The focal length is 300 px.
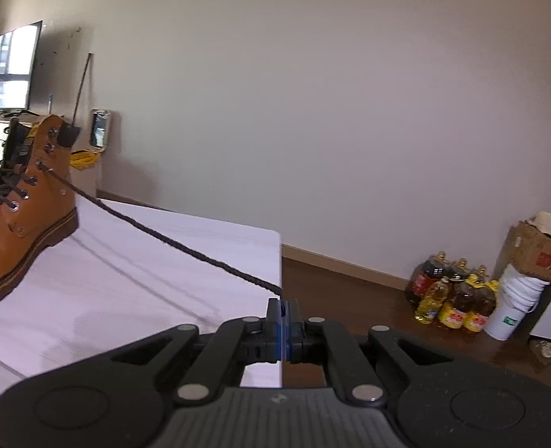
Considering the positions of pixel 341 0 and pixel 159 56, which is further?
pixel 159 56

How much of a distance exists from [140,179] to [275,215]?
0.922 m

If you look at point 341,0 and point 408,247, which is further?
point 408,247

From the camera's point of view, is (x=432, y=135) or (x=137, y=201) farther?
(x=137, y=201)

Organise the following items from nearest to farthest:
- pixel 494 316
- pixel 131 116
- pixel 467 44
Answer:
1. pixel 467 44
2. pixel 494 316
3. pixel 131 116

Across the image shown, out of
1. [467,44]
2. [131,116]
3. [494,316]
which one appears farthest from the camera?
[131,116]

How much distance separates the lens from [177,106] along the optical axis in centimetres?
157.2

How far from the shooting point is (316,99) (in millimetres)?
1416

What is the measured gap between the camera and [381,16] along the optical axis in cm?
116.0

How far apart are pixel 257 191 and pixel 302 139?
15.35 inches

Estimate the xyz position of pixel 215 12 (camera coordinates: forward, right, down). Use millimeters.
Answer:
(1325, -337, -1191)

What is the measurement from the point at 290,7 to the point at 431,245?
1536 mm

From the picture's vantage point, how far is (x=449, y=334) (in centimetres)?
133.7

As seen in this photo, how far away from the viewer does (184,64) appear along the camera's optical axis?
1.471 m

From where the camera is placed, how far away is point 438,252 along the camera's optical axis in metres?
1.560

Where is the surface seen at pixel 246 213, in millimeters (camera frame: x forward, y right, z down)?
(1741, -172, -61)

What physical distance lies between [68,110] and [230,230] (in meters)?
2.047

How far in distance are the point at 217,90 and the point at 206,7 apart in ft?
1.740

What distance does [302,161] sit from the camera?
1554 millimetres

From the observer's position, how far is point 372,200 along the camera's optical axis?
1.543 m

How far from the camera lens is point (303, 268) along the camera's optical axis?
169.1 centimetres

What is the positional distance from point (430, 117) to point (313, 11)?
31.95 inches

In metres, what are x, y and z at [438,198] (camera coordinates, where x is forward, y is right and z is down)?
(1.445, 0.891, -0.152)
